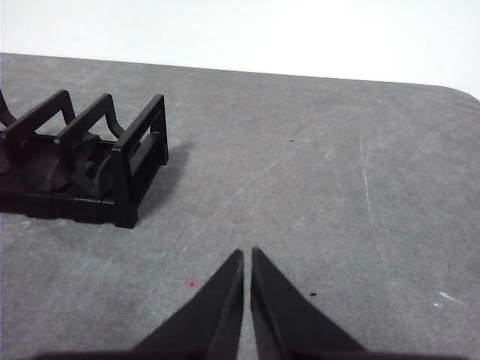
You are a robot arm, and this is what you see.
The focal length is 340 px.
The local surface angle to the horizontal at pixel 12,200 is 83°.
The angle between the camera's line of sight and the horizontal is 35°.
